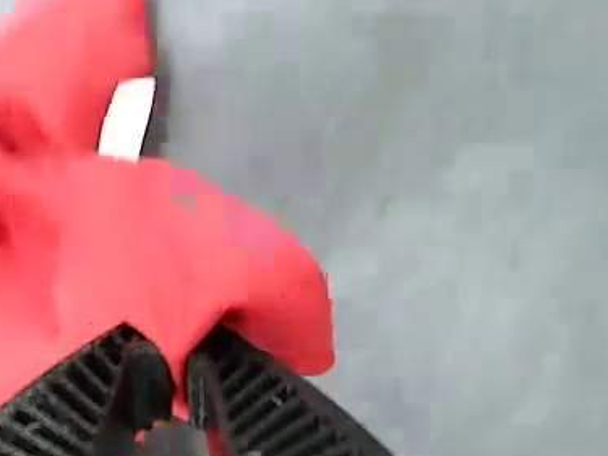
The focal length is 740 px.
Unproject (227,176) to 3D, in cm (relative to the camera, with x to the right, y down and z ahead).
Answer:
(-3.0, -2.1, 29.5)

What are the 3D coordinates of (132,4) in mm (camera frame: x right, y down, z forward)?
(-65, -85, 273)

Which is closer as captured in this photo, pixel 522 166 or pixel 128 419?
pixel 128 419

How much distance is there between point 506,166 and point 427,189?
3.0 cm

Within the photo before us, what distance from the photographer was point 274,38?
0.29 metres

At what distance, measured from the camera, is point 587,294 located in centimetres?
28.9

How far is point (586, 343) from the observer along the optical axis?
290mm

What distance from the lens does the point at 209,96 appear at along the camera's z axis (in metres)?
0.29

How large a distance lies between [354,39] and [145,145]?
0.304 ft

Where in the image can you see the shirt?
[29, 239]

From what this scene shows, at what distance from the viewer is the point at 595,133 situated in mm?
288

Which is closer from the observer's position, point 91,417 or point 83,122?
point 91,417

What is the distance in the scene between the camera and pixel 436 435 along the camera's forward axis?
11.52 inches

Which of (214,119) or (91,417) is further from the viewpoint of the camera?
(214,119)

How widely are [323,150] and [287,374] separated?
187mm

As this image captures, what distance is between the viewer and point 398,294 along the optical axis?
0.959 feet

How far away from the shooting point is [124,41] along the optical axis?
0.27m

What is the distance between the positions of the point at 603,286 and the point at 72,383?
230 mm
